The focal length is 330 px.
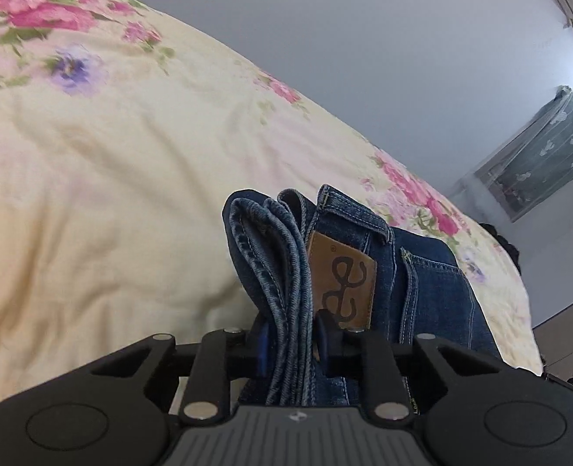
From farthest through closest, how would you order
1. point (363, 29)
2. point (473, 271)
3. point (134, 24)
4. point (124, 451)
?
point (363, 29) → point (473, 271) → point (134, 24) → point (124, 451)

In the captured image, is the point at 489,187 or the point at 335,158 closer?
the point at 335,158

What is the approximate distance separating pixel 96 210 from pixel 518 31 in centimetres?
212.5

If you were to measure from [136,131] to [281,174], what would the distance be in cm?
18.9

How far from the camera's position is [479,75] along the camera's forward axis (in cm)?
148.7

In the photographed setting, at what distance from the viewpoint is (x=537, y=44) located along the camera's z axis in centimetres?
126.7

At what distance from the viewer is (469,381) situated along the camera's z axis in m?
0.06

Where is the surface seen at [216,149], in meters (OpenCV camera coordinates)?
(-0.081, -0.097, 0.362)

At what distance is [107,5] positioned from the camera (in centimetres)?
39.8

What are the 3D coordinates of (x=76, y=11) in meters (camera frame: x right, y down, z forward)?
(-0.326, -0.341, 0.332)

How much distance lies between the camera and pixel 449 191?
2136 millimetres

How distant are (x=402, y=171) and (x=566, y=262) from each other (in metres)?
2.98

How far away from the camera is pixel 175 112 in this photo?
0.35m

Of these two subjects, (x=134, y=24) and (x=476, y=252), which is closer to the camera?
(x=134, y=24)

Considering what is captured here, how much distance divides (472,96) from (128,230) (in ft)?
6.57

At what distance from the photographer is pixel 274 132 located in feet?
1.50

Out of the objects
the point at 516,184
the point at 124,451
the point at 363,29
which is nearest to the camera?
the point at 124,451

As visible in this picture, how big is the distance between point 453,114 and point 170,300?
1978 millimetres

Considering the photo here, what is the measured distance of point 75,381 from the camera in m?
0.06

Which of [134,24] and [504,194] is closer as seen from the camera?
[134,24]

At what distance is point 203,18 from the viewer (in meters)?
1.33

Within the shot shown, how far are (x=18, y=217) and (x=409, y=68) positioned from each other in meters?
1.80

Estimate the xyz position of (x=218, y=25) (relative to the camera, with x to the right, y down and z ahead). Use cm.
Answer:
(-34.4, -102.9, 136.0)
